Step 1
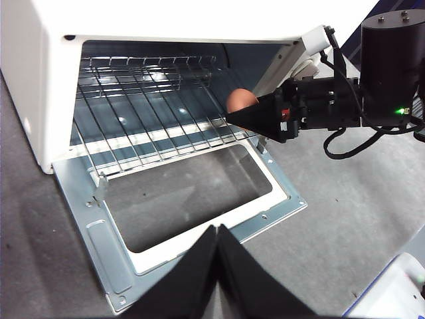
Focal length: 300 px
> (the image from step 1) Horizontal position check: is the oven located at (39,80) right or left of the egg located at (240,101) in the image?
left
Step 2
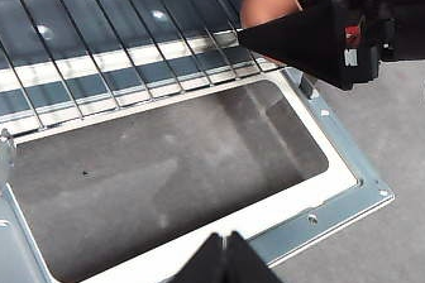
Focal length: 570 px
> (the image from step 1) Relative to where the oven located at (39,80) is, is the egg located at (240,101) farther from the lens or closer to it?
farther
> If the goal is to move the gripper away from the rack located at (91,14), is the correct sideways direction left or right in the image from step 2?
right
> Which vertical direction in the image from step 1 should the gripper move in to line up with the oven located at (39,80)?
up
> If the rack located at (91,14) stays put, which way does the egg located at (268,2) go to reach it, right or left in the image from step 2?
left
